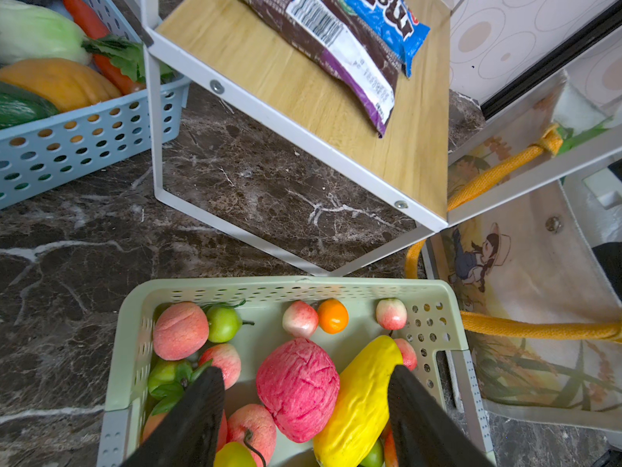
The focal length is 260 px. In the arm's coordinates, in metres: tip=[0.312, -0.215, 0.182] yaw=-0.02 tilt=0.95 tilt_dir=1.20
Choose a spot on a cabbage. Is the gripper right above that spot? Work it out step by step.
Cabbage: pixel (18, 31)
Going straight down, the gripper lands at: (218, 367)
Offset right in the image ≈ -0.189 m
Offset up in the image ≈ 0.225 m
Image right, in the arm's axes = (cos(yaw), sin(yaw)) = (cos(-0.02), sin(-0.02)) = (1.000, -0.020)
Image up, in the arm's axes = (-sin(yaw), cos(yaw)) = (0.020, 1.000)
Move = offset right × image right + offset up × image up = -0.189 × (1.000, -0.020) + 0.225 × (0.020, 1.000) = (-0.184, 0.229) m
New position = tip + move = (0.312, -0.215) + (-0.184, 0.229) = (0.128, 0.014) m
Length of the move = √((-0.184)² + 0.229²) = 0.294 m
Lined up (within 0.02 m)? 0.294 ≥ 0.02, so no
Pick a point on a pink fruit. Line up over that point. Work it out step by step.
Pink fruit: pixel (181, 328)
Going straight down, the gripper lands at: (218, 367)
Offset right in the image ≈ -0.038 m
Offset up in the image ≈ 0.026 m
Image right, in the arm's axes = (cos(yaw), sin(yaw)) = (cos(-0.02), sin(-0.02)) = (1.000, -0.020)
Image up, in the arm's axes = (-sin(yaw), cos(yaw)) = (0.020, 1.000)
Move = offset right × image right + offset up × image up = -0.038 × (1.000, -0.020) + 0.026 × (0.020, 1.000) = (-0.037, 0.027) m
New position = tip + move = (0.312, -0.215) + (-0.037, 0.027) = (0.275, -0.188) m
Length of the move = √((-0.037)² + 0.027²) = 0.046 m
Lined up before the move (within 0.02 m)? 0.046 ≥ 0.02, so no
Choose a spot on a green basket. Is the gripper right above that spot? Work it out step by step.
Green basket: pixel (433, 331)
Going straight down, the gripper lands at: (218, 367)
Offset right in the image ≈ 0.211 m
Offset up in the image ≈ 0.029 m
Image right, in the arm's axes = (cos(yaw), sin(yaw)) = (cos(-0.02), sin(-0.02)) = (1.000, -0.020)
Image up, in the arm's axes = (-sin(yaw), cos(yaw)) = (0.020, 1.000)
Move = offset right × image right + offset up × image up = 0.211 × (1.000, -0.020) + 0.029 × (0.020, 1.000) = (0.212, 0.025) m
New position = tip + move = (0.312, -0.215) + (0.212, 0.025) = (0.524, -0.190) m
Length of the move = √(0.212² + 0.025²) = 0.213 m
Lined up (within 0.02 m)? 0.213 ≥ 0.02, so no
